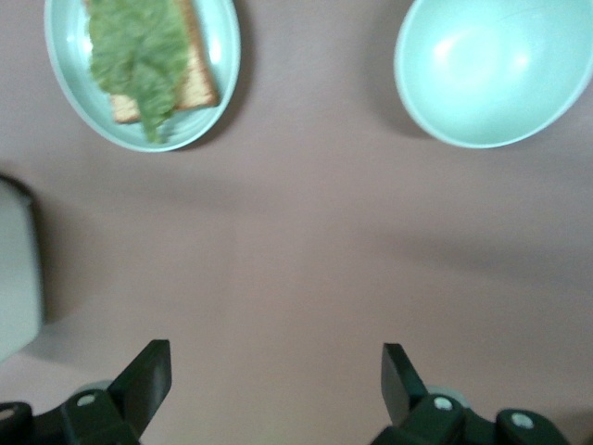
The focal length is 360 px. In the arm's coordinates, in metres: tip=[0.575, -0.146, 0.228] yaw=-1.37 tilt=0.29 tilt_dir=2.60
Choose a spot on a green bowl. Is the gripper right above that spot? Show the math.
Green bowl: at (488, 69)
Where the gripper would land: (332, 220)
Gap right in the picture: about 0.132 m
Gap up in the picture: about 0.141 m
Picture right, in the arm's axes = (cos(yaw), sin(yaw)) = (cos(-1.37), sin(-1.37)) = (0.199, -0.980)
Picture up, in the arm's axes = (-sin(yaw), cos(yaw)) = (0.980, 0.199)
Move = gap right * picture right + gap up * picture up = 0.132 * (0.199, -0.980) + 0.141 * (0.980, 0.199) = (0.164, -0.101) m
Target = tip + move = (0.575, -0.146) + (0.164, -0.101) = (0.739, -0.247) m
Length of the move = sqrt(0.164^2 + (-0.101)^2) = 0.193 m
Lined up (within 0.02 m)? 0.193 >= 0.02, so no
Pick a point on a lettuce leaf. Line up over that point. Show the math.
Lettuce leaf: at (139, 36)
Where the gripper would land: (332, 220)
Gap right in the picture: about -0.175 m
Gap up in the picture: about 0.180 m
Picture right, in the arm's axes = (cos(yaw), sin(yaw)) = (cos(-1.37), sin(-1.37)) = (0.199, -0.980)
Picture up, in the arm's axes = (-sin(yaw), cos(yaw)) = (0.980, 0.199)
Move = gap right * picture right + gap up * picture up = -0.175 * (0.199, -0.980) + 0.180 * (0.980, 0.199) = (0.142, 0.207) m
Target = tip + move = (0.575, -0.146) + (0.142, 0.207) = (0.717, 0.061) m
Length of the move = sqrt(0.142^2 + 0.207^2) = 0.251 m
Lined up before moving (within 0.02 m)? 0.251 >= 0.02, so no
